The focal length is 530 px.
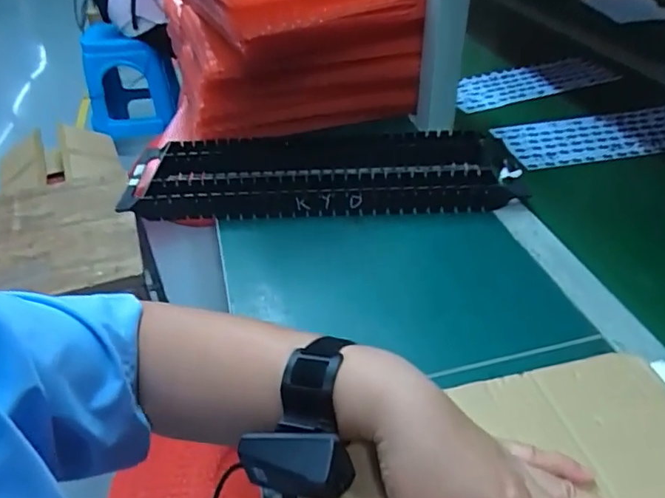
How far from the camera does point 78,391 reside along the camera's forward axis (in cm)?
31.6

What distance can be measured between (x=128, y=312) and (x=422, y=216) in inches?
13.70

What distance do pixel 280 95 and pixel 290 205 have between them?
0.627ft

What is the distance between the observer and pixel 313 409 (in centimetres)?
33.2

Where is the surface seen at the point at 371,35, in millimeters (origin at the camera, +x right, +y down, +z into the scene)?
(49, -267, 666)

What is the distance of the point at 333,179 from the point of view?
616 millimetres

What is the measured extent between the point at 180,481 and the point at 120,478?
10.5 centimetres

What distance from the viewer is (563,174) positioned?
0.715 metres

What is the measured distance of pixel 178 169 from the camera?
0.674 m

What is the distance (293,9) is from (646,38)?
0.816 metres

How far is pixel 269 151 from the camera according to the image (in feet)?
2.255

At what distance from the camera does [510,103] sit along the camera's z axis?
0.884 meters

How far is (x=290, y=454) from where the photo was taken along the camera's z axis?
0.308m

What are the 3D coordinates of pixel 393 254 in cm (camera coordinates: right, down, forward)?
(6.9, 0.6, 60.6)

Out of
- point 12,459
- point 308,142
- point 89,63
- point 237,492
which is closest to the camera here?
point 12,459

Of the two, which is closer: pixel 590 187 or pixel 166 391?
pixel 166 391

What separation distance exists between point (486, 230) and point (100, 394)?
40.8cm

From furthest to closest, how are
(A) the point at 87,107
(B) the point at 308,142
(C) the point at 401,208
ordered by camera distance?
(A) the point at 87,107 → (B) the point at 308,142 → (C) the point at 401,208

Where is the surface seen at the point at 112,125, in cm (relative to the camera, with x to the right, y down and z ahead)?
(-94.8, -53.5, 228.3)

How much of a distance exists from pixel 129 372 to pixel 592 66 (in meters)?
0.853

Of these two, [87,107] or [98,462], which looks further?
[87,107]

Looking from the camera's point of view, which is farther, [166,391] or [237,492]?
[237,492]

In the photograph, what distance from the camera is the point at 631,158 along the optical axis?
0.719 metres
